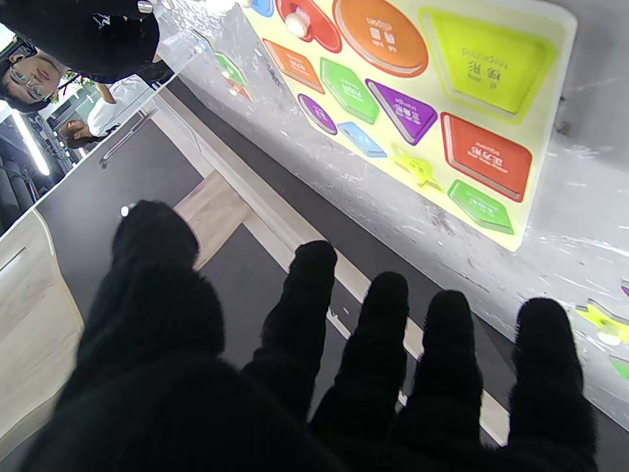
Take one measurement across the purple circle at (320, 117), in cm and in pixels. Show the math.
Real size ≈ 4.5 cm
Edge pixels: (298, 95), (337, 133)
Size in the image = sqrt((337 - 298)^2 + (133 - 95)^2) = 54 px
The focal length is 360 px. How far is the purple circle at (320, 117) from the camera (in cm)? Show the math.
Distance = focal length * real size / size in the image = 360 * 4.5 / 54 = 30.0 cm
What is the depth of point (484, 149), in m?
0.18
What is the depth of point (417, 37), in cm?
15.1
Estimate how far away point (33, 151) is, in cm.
284.6
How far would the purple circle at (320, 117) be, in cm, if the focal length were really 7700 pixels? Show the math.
Distance = focal length * real size / size in the image = 7700 * 4.5 / 54 = 641.7 cm
